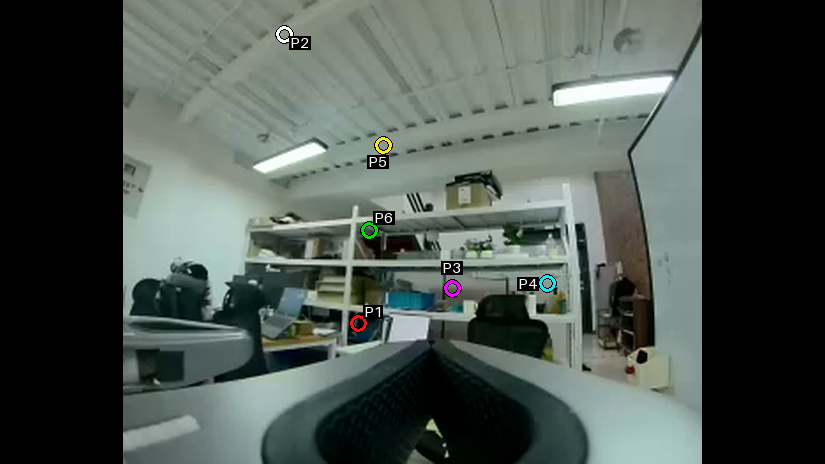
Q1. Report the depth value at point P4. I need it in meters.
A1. 3.19

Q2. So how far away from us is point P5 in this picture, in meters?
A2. 2.92

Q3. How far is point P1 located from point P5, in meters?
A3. 1.99

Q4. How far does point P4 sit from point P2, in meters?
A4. 3.72

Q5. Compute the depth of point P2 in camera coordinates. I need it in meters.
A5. 1.43

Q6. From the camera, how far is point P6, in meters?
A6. 2.93

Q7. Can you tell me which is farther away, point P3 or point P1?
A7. point P3

